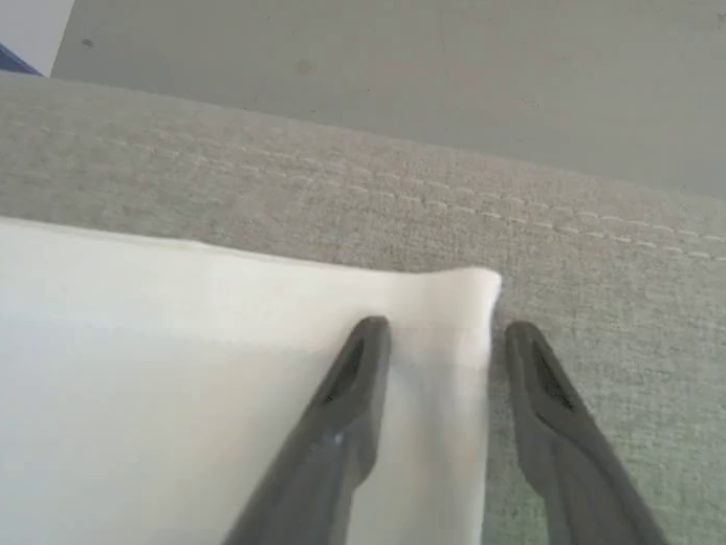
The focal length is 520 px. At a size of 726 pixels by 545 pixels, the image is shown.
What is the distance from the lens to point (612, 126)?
467 millimetres

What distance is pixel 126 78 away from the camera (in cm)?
52.5

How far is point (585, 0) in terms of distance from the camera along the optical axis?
1.572 ft

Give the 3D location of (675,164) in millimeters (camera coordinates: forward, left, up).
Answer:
(459, -294, 103)

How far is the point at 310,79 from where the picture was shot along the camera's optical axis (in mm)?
501

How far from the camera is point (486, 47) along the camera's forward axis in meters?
0.48

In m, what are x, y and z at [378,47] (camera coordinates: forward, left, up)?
(0.496, -0.016, 0.213)

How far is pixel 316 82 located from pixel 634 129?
30.3 centimetres

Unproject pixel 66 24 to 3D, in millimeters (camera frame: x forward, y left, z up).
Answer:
(538, 287, 242)

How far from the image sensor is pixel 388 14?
0.50 metres

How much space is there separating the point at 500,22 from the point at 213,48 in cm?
27.5

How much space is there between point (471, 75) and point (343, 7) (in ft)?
0.46

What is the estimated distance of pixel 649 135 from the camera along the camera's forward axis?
46.3 centimetres

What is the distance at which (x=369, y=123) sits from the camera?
49.1 cm

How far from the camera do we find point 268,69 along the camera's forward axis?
0.51 meters

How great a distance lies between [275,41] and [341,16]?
0.07 metres

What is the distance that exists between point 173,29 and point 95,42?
0.08 meters
